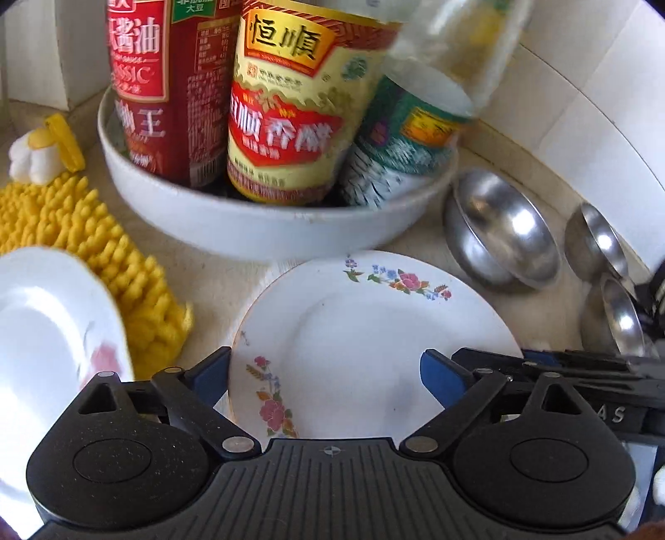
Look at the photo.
Q1. What is the depth value of the white basin near (249, 224)?
A1. about 139 mm

Q2. Distance of the white floral plate near (353, 332) from the lens?
A2. about 152 mm

Q3. When you look at this photo, can you tell me which of the two, pixel (467, 136) or the yellow mat near (83, 232), is positioned farther away from the camera that took it?
A3. pixel (467, 136)

Q4. Which one is less deep in the scene, pixel (209, 188) or pixel (471, 283)?
A4. pixel (209, 188)

Q5. What's the range from the camera to pixel (537, 308)?
A5. about 236 mm

Q6. depth check: pixel (570, 184) vs pixel (240, 221), which is farther
A6. pixel (570, 184)

